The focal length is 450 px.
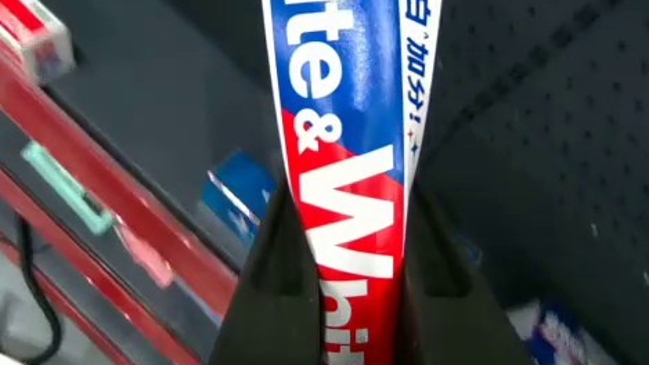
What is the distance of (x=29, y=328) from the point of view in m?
1.00

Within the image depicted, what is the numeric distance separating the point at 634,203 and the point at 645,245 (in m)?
0.05

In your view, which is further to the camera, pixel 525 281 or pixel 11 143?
pixel 11 143

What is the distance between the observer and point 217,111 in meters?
0.38

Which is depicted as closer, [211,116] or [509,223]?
[211,116]

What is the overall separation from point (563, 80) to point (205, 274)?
345 mm

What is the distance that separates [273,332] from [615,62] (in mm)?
410

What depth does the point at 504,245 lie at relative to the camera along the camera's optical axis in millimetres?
451

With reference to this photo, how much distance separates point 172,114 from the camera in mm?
359

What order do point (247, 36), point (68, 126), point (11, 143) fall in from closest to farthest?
point (68, 126) → point (247, 36) → point (11, 143)

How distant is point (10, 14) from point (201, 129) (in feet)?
0.48

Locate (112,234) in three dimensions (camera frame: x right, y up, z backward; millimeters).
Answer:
(-321, -79, -685)

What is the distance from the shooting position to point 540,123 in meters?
0.45

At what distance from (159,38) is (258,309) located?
36.2cm

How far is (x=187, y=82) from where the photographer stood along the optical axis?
37.7 cm

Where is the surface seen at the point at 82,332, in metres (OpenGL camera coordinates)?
(-0.547, -0.338, -1.022)

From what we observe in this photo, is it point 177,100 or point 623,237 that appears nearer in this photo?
point 177,100

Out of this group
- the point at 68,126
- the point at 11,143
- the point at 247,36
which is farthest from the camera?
the point at 11,143

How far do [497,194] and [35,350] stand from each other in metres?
1.02

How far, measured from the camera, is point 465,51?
0.45m

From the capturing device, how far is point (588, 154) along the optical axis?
439 millimetres

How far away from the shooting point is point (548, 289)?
0.45 meters

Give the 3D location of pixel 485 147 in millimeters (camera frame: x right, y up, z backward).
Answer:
(164, 36, -483)
